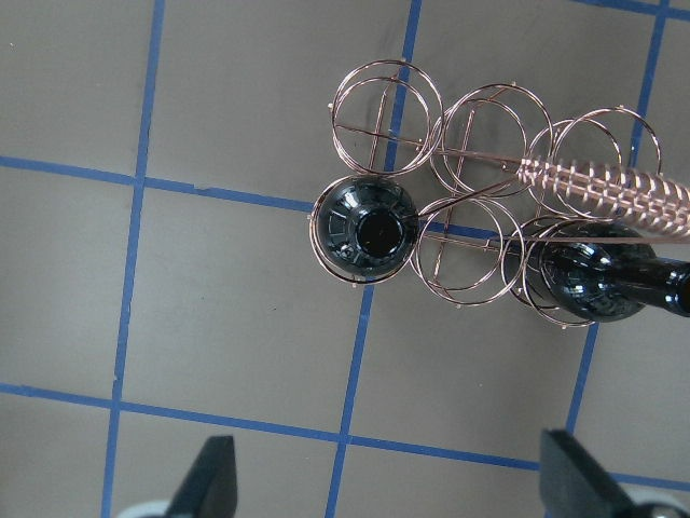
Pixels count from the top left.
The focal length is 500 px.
Q1. Whether the bottle at x=599, y=281 is to the gripper's right. Reply YES or NO.
A1. YES

Q2. Give the vertical distance between the gripper's pointing direction and the bottle at x=599, y=281 in the hand-mounted camera view.
A2. Looks like 27 mm up.

Q3. What's the approach distance from the fingertips to the bottle at x=599, y=281?
A3. Approx. 177 mm.

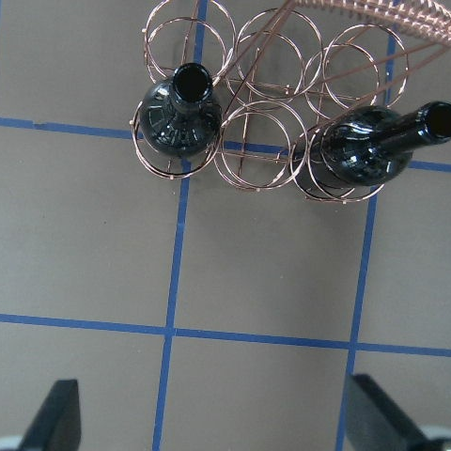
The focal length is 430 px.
Q4. Whether the bottle at x=364, y=149 is to the gripper's right. Reply YES or NO.
A4. YES

Q5. Give the vertical distance between the gripper's pointing direction and the bottle at x=364, y=149 in the hand-mounted camera view.
A5. Looks like 103 mm up.

Q6. What's the approach distance from the fingertips to the bottle at x=364, y=149?
A6. Approx. 219 mm.

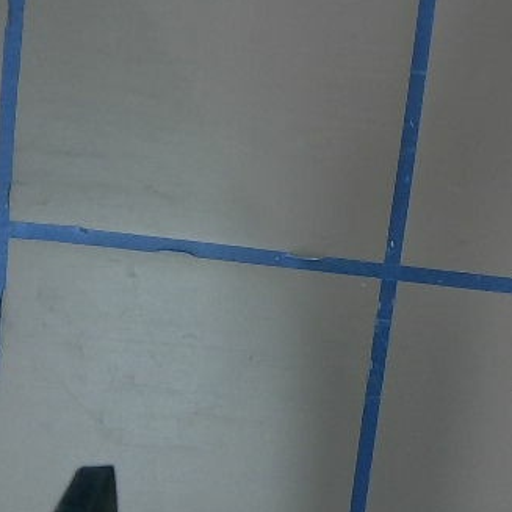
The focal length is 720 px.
Q7. Whether the blue tape grid at x=2, y=229 is to the gripper's right. Reply YES or NO.
A7. NO

Q8. Give the vertical distance between the gripper's pointing direction and the blue tape grid at x=2, y=229 in the hand-mounted camera view.
A8. Looks like 22 mm up.

Q9. What's the approach distance from the fingertips to the blue tape grid at x=2, y=229?
A9. Approx. 288 mm.

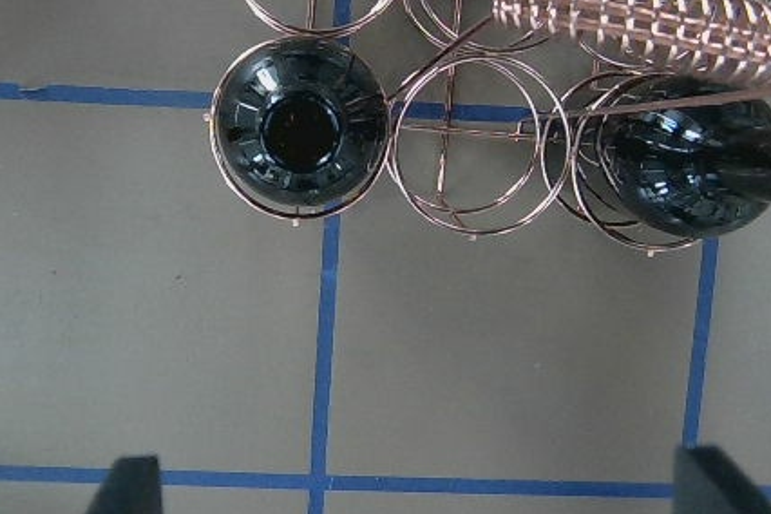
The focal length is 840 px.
Q10. Whether the bottle at x=694, y=172 is to the gripper's right. Reply YES or NO.
A10. YES

Q11. Give the vertical distance between the gripper's pointing direction and the bottle at x=694, y=172 in the hand-mounted camera view.
A11. Looks like 36 mm up.

Q12. What's the approach distance from the fingertips to the bottle at x=694, y=172?
A12. Approx. 182 mm.

